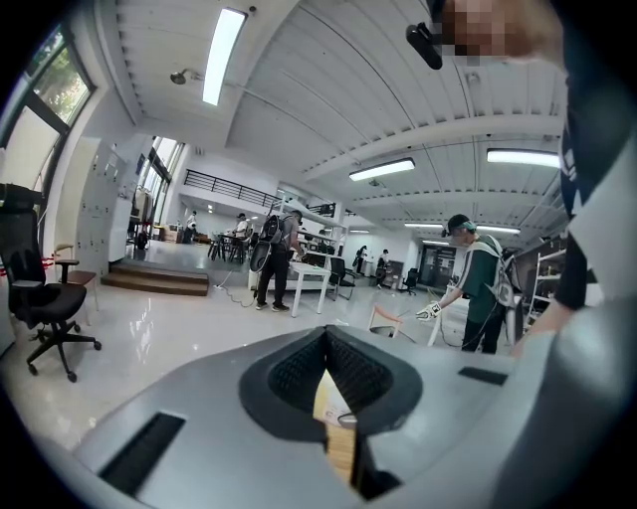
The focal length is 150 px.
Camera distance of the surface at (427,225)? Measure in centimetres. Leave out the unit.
403.2
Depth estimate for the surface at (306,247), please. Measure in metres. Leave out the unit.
3.379
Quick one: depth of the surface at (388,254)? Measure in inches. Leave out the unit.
191.4
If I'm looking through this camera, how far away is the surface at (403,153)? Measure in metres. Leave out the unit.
2.009
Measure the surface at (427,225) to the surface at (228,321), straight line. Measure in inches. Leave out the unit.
211.0
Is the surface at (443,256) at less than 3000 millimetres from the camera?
No
